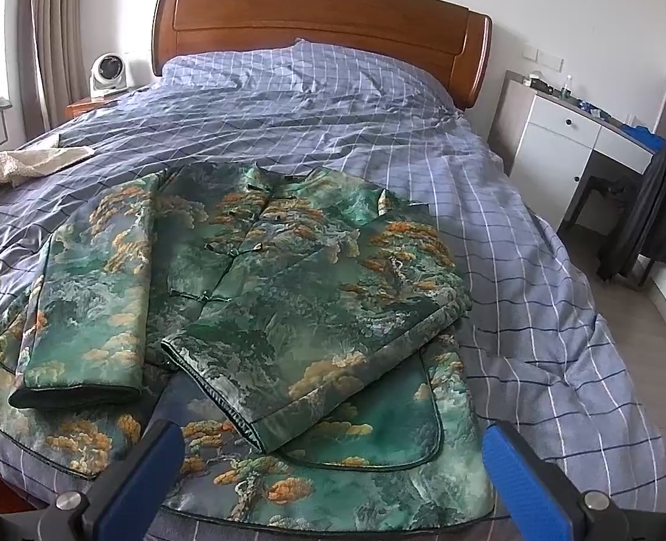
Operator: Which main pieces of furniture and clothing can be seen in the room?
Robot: A bed, a white desk with a drawer and cupboard, part of a bedside table, a green patterned jacket, and some dark cloth at the right.
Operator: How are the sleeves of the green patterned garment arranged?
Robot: Folded over its front
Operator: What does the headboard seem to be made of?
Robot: Brown polished wood
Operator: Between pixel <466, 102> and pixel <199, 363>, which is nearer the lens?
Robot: Pixel <199, 363>.
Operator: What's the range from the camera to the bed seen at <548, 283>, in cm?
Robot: 51.9 cm.
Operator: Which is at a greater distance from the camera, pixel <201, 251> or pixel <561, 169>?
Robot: Pixel <561, 169>.
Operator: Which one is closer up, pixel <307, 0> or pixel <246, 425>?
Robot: Pixel <246, 425>.
